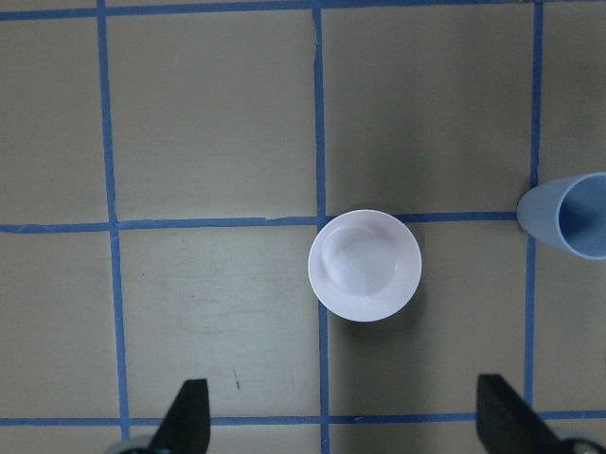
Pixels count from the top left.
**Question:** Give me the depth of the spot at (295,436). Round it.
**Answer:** approx. 53 centimeters

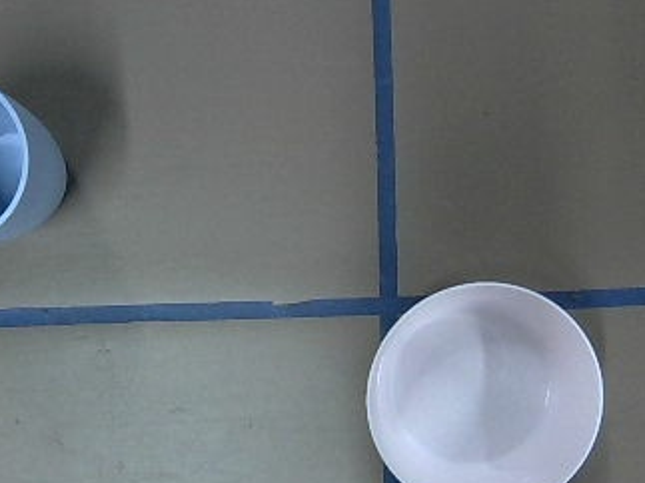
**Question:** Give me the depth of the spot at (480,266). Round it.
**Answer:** approx. 51 centimeters

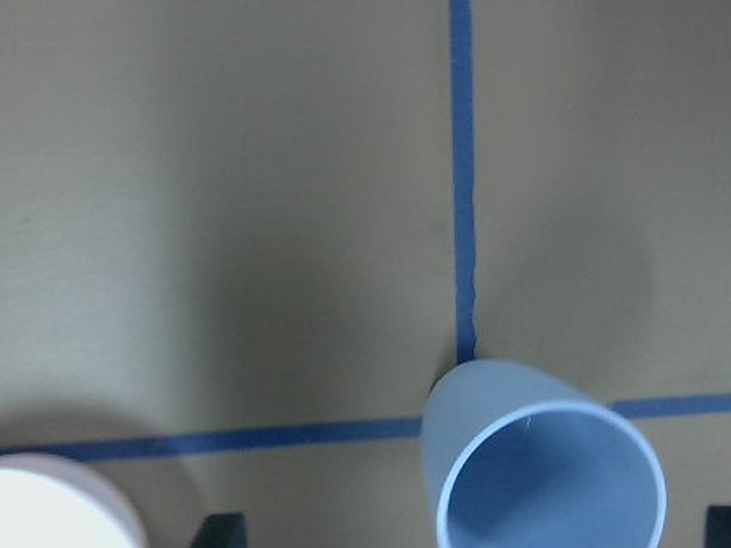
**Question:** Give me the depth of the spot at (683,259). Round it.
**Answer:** approx. 36 centimeters

